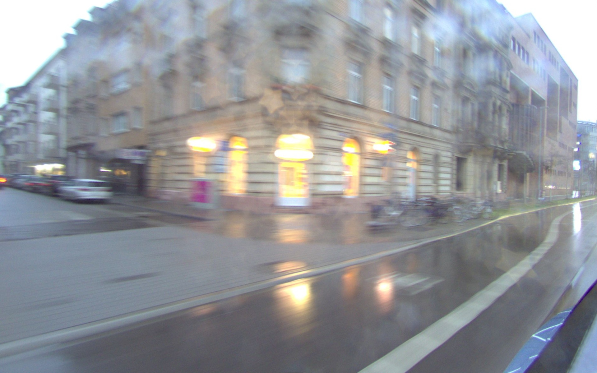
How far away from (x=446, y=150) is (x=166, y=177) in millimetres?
19482

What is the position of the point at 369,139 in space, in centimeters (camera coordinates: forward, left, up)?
(1617, -395, 217)

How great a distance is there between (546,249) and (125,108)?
87.6 ft

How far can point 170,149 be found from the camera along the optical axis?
20.3 m

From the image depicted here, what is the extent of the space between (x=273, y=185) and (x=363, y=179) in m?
5.04

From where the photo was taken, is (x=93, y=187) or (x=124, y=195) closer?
(x=93, y=187)

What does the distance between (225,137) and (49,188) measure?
55.9ft

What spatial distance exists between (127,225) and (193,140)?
6409mm

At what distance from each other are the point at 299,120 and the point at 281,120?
819mm

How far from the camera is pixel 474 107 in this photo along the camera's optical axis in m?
25.3

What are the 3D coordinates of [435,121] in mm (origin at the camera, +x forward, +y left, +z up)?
(21298, -9714, 4073)

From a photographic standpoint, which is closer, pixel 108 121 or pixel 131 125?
pixel 131 125

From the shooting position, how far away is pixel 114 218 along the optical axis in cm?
1215

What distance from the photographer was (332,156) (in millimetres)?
14449

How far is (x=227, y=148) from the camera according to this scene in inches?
638

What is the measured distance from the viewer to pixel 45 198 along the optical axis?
21143 mm

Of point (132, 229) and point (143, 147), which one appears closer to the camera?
point (132, 229)

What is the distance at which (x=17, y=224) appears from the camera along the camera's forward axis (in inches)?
419

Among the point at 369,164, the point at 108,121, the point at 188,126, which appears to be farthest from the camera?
the point at 108,121

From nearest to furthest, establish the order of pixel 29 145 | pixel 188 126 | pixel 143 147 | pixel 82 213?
1. pixel 82 213
2. pixel 188 126
3. pixel 143 147
4. pixel 29 145

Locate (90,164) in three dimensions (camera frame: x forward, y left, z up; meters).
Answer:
(30.06, 19.89, 1.74)

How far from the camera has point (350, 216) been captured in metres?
13.1

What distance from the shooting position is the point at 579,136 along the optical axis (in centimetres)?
5761
